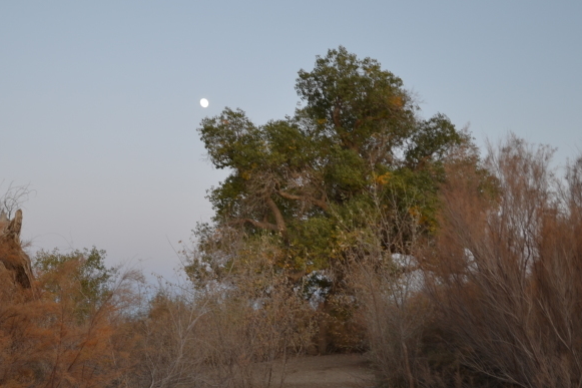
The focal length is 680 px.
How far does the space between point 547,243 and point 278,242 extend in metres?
11.8

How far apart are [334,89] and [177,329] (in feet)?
43.7

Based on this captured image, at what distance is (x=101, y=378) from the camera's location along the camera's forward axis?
22.5 ft

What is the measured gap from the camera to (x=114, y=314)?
7.33 meters

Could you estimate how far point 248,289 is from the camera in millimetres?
11263

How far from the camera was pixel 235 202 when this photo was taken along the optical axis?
20718 millimetres

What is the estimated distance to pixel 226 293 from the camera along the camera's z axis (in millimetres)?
10852

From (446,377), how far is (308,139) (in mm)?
12026

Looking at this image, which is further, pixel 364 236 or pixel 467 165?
pixel 364 236

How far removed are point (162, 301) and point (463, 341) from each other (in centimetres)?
432

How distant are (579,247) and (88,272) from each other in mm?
7307

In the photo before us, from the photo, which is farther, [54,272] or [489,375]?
[489,375]

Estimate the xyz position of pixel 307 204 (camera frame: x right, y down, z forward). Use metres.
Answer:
(0.46, 0.31, 20.73)

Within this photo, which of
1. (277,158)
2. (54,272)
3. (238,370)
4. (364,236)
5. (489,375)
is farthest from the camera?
(277,158)

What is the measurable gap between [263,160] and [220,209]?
223 cm

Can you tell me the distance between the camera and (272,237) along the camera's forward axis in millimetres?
19220

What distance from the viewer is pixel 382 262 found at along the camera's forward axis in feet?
39.2

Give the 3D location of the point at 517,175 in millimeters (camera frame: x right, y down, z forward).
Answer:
(2559, -200, 8069)

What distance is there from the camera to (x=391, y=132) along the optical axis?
70.7 ft

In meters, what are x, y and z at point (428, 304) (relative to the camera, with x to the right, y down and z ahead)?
(1.96, 1.59, 10.00)

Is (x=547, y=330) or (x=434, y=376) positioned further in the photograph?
(x=434, y=376)

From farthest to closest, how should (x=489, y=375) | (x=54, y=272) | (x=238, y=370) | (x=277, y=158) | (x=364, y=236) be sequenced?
1. (x=277, y=158)
2. (x=364, y=236)
3. (x=238, y=370)
4. (x=489, y=375)
5. (x=54, y=272)

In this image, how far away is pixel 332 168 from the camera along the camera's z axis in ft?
66.8
